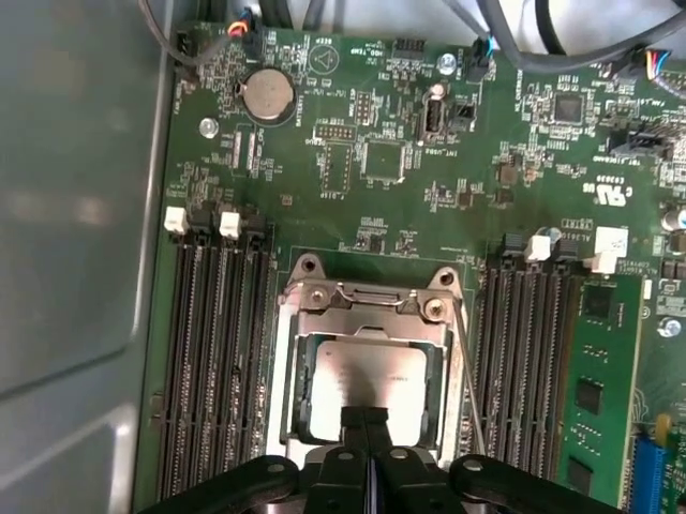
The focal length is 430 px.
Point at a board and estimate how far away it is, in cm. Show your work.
Pixel: (389, 206)
Edge pixels: (164, 180), (668, 251)
Apparent span = sqrt((668 - 164)^2 + (251 - 180)^2) = 509 px
Actual span ≈ 20.8 cm
Distance = focal length * actual span / apparent span = 430 * 20.8 / 509 = 17.6 cm
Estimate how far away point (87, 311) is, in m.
0.134
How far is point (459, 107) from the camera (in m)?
0.168
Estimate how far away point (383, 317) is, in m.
0.165
